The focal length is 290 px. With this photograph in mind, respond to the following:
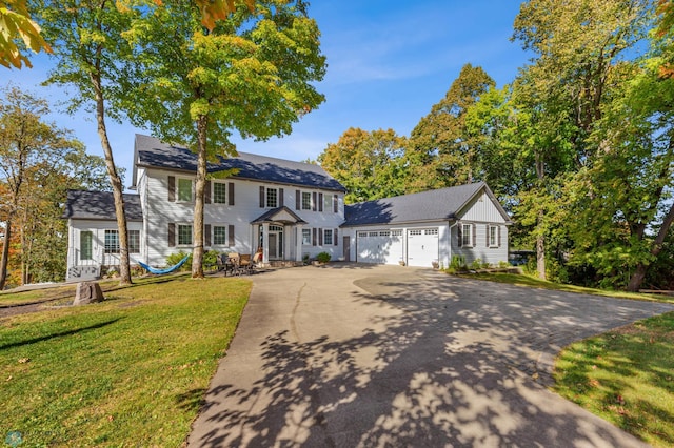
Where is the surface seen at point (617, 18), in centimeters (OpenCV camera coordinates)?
(1436, -1053, 1458)

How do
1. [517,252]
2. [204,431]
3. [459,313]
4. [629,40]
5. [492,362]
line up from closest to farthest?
[204,431], [492,362], [459,313], [629,40], [517,252]

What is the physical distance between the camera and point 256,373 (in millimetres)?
4297

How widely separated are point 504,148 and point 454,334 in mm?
22799

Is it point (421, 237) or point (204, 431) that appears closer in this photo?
point (204, 431)

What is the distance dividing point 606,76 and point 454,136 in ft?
41.9

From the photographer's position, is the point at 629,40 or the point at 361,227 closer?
the point at 629,40

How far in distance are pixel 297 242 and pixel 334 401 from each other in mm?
18353

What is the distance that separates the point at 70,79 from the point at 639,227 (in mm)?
27685

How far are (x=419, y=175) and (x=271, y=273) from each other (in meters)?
20.8

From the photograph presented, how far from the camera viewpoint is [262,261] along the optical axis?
62.2 feet

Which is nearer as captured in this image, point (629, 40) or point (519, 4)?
point (629, 40)

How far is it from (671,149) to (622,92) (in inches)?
163

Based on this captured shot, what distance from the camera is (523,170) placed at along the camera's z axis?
83.6ft

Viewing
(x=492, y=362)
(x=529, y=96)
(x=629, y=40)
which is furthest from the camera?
(x=529, y=96)

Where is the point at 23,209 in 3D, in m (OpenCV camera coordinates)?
(-21.26, -0.96, 19.34)

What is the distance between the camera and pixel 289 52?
44.4ft

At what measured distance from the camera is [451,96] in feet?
98.7

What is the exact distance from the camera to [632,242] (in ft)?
48.0

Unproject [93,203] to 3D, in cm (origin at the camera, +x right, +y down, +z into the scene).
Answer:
(-1488, -125, 1739)

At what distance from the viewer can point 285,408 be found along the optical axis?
3422 millimetres

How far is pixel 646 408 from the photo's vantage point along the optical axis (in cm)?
341

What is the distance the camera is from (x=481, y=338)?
5922 millimetres
